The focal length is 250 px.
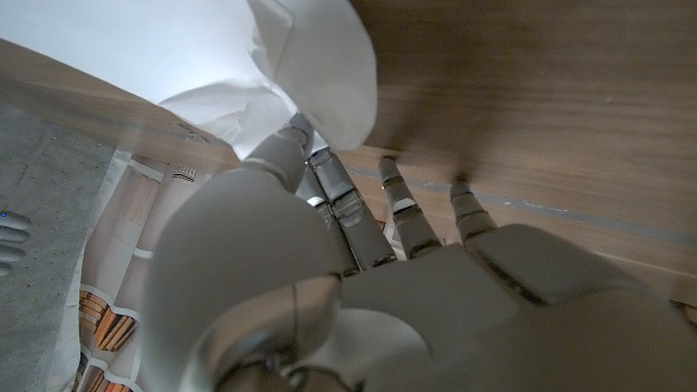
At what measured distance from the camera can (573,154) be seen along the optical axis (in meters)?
0.120

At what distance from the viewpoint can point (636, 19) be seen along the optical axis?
0.064m

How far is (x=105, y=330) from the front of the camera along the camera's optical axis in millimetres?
663

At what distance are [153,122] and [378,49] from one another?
32.9 centimetres

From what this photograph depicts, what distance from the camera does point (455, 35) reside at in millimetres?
81

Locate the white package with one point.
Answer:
(267,49)

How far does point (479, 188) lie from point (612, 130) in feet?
0.306

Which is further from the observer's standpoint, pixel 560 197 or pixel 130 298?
pixel 130 298

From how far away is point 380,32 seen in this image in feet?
0.289

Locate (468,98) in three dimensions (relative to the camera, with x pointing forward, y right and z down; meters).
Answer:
(0.106, 0.050, -0.037)

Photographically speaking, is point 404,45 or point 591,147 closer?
point 404,45

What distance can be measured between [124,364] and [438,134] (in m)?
0.913

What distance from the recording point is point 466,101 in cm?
10.8

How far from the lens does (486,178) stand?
0.172m

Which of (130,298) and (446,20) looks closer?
(446,20)

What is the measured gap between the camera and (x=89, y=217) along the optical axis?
0.704 m

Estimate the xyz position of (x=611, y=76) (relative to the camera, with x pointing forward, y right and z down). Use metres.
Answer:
(0.080, 0.080, -0.034)

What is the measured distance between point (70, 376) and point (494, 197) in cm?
106.8
